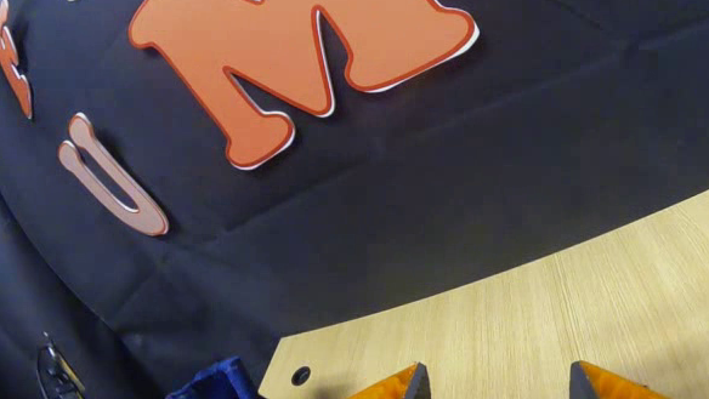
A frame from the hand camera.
(1) Could you work out the distance between the surface at (305, 175) and the surface at (555, 394)?
Solution: 447 mm
(2) Estimate the true distance between the surface at (679, 72) and the surface at (361, 365).
Solution: 714 mm
(3) how much behind the surface at (679, 72) is the surface at (168, 187)
Solution: 283 mm
(4) Let me know the depth of the surface at (361, 365).
Solution: 638 mm
(5) Estimate how far from the lens the surface at (305, 175) is.
Solution: 529 mm
(6) Camera distance of the surface at (197, 158)?
Solution: 548 mm
(7) Estimate the true distance between the surface at (168, 187) and the surface at (197, 158).
Solution: 105 mm
